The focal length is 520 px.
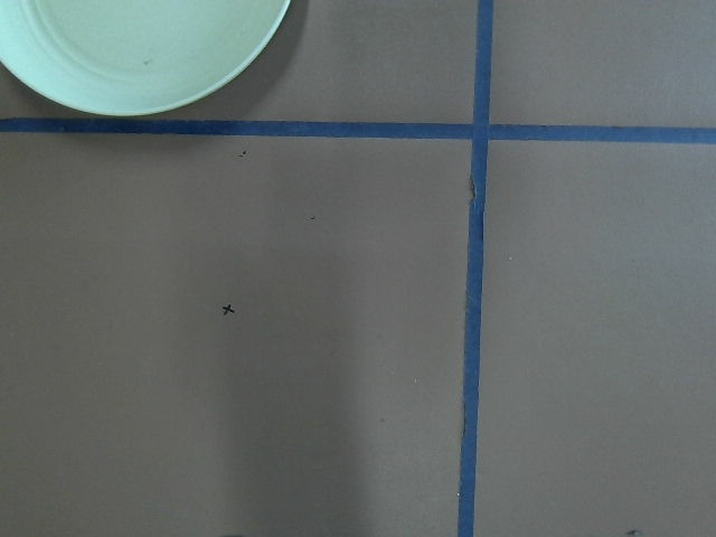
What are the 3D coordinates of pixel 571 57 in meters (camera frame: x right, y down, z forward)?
(0.139, -0.137, 0.339)

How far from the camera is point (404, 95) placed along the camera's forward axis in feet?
1.137

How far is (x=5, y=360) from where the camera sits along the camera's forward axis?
0.365 metres

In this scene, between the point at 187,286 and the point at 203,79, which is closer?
the point at 203,79

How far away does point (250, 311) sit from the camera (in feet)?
1.164

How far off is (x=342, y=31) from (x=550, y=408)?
0.288 m

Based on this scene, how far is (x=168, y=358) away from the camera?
1.176ft

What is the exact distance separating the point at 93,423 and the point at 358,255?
0.220 meters

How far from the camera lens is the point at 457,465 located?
0.347 meters

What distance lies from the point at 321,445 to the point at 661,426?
225 millimetres

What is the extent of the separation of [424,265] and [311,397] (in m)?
0.118

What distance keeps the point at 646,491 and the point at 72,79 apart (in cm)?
46.8

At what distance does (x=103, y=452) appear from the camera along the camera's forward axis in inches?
14.24

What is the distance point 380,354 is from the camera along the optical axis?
35.0cm

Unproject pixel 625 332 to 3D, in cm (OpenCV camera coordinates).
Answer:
(17.5, 4.3, 33.9)

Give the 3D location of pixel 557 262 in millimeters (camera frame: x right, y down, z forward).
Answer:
(131, -3, 341)

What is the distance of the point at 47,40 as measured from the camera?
35.0 centimetres

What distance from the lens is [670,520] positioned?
338 millimetres

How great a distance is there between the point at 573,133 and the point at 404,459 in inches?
9.60
